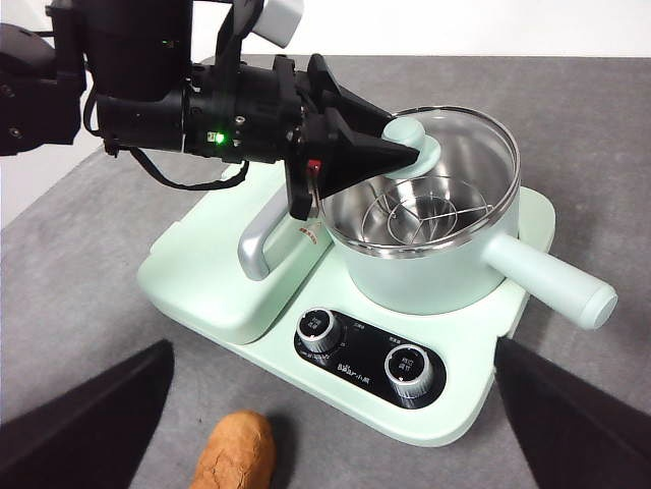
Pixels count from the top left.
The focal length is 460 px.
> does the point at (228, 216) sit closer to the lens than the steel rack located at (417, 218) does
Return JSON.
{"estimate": false}
